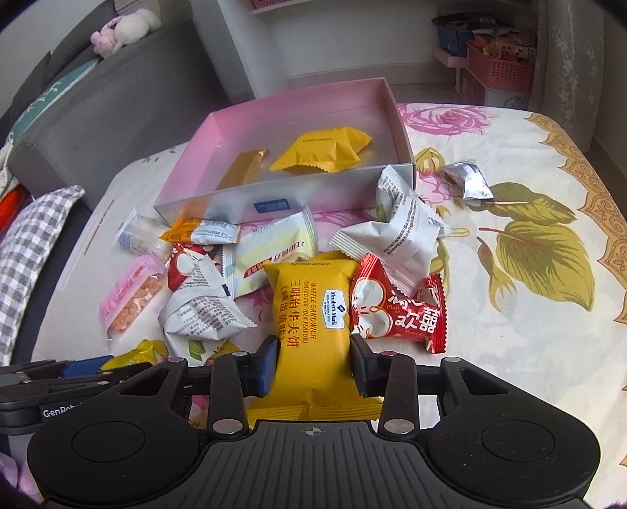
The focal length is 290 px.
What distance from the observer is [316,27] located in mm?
828

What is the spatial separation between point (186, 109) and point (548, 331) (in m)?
1.014

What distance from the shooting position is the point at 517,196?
0.736 ft

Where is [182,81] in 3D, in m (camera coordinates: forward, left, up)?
(0.727, 0.427, 0.609)

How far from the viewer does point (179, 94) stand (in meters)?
0.725

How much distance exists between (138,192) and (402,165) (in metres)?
0.375

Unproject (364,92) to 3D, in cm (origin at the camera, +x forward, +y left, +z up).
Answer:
(32.8, -6.5, 23.2)

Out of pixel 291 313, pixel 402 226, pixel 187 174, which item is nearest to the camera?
pixel 291 313

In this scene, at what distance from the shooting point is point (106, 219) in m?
0.368

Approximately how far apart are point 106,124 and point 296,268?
0.665 m

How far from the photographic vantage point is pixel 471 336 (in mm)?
175

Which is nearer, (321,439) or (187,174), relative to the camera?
(321,439)

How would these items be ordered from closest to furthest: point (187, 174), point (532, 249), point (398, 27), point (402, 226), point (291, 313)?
point (291, 313) < point (402, 226) < point (532, 249) < point (187, 174) < point (398, 27)

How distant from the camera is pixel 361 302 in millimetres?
163

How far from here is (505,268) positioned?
194 millimetres

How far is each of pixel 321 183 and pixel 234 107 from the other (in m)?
0.234

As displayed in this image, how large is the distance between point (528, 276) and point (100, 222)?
545 millimetres

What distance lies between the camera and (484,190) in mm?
225

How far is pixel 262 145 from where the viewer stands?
0.348 m

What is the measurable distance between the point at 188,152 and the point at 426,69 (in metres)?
1.097

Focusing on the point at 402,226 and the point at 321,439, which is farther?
the point at 402,226

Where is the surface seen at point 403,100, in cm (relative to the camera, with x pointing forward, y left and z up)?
(92.9, -33.5, 64.1)

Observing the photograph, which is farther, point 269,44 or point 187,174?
point 269,44
